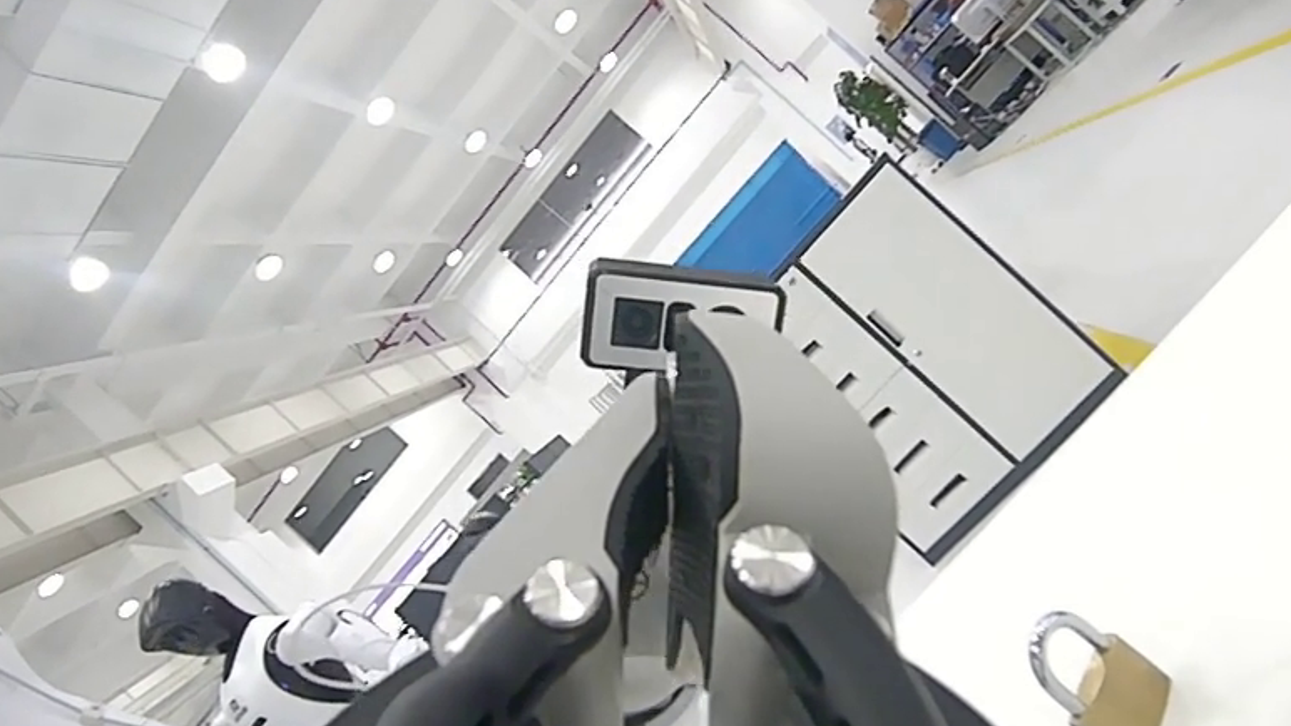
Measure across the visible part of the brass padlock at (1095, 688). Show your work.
True size ≈ 4.1 cm
Edges: (1070, 720), (1130, 646)
Size in the image = √((1130 − 1070)² + (720 − 646)²) = 95 px
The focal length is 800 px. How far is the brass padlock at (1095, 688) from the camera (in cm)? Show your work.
Depth = focal length × true size ÷ size in the image = 800 × 4.1 ÷ 95 = 34.5 cm
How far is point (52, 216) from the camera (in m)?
3.715
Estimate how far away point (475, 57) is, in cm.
553.0
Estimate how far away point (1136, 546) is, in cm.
42.0
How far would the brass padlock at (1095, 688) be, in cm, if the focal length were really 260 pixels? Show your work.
Depth = focal length × true size ÷ size in the image = 260 × 4.1 ÷ 95 = 11.2 cm
